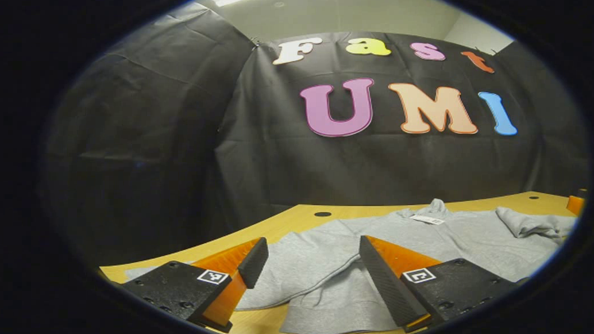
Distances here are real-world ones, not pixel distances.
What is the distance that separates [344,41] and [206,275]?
103.1 centimetres

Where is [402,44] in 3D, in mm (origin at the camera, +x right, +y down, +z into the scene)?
(504, -718, 609)

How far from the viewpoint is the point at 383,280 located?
0.237 ft

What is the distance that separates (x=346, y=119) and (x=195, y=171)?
65.0cm

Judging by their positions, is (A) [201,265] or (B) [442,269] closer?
(B) [442,269]

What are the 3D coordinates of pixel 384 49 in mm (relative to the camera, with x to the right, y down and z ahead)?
(394, -653, 639)

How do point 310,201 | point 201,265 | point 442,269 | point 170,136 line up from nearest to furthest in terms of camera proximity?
1. point 442,269
2. point 201,265
3. point 170,136
4. point 310,201

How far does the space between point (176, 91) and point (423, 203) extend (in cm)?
107.9

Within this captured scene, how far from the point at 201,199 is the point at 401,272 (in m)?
0.797

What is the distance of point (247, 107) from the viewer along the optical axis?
81.5cm

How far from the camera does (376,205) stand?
26.00 inches

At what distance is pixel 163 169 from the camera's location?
1.723 ft

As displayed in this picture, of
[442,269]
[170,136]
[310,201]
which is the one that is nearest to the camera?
[442,269]

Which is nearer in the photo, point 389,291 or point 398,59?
point 389,291

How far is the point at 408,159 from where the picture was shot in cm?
61.8

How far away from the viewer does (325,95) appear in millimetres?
705

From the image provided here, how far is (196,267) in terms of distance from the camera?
0.227 feet

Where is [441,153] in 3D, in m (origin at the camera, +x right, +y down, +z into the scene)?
(0.573, -0.068, 0.567)

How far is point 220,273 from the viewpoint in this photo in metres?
0.069

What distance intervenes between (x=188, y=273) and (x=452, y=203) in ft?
2.653

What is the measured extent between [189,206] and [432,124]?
1.045m

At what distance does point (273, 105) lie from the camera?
0.785m

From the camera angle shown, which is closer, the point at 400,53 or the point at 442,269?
the point at 442,269
